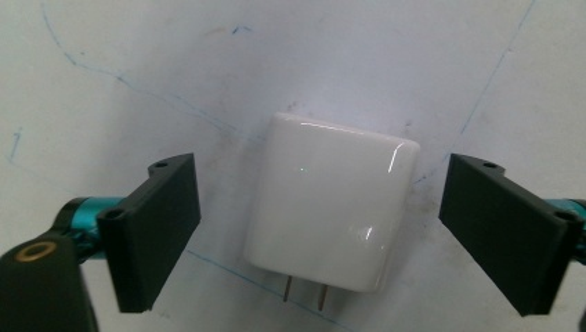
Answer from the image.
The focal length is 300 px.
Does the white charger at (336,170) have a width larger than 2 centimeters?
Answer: Yes.
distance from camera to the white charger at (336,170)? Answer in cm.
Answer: 9.2 centimeters.
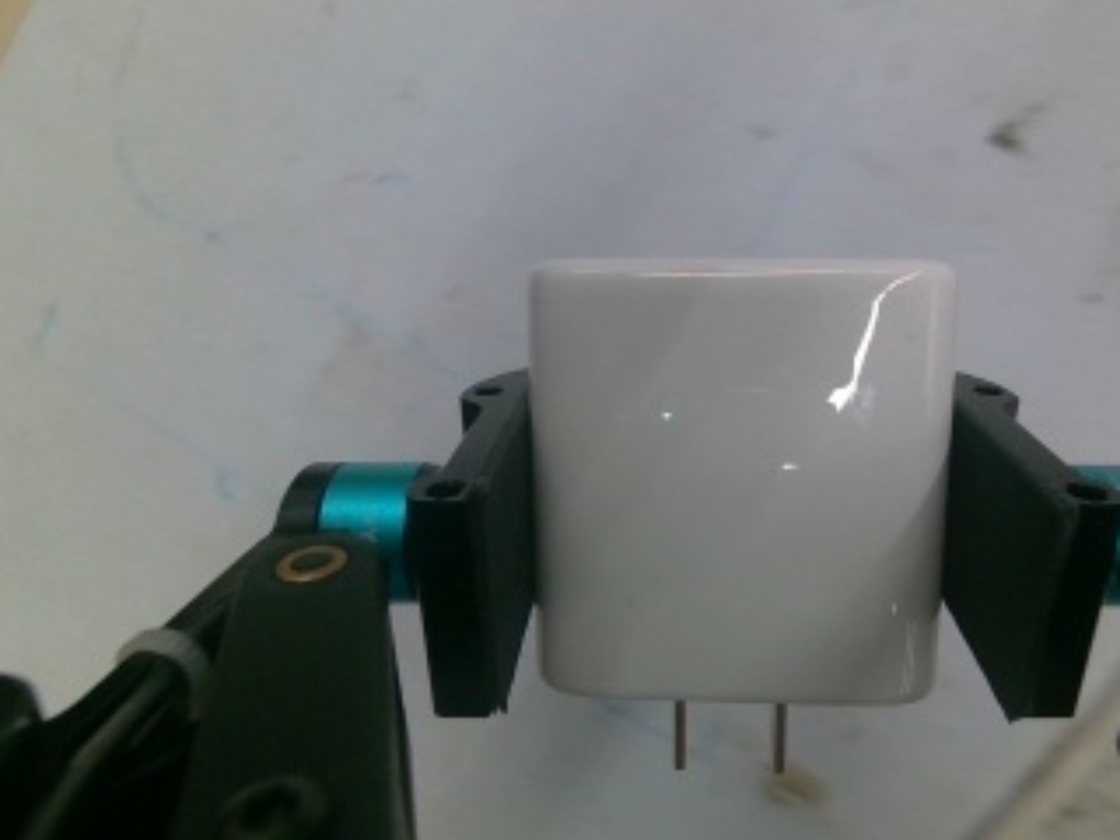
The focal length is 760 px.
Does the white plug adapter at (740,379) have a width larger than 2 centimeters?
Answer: Yes.
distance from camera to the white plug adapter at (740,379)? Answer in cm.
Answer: 8.5 centimeters.
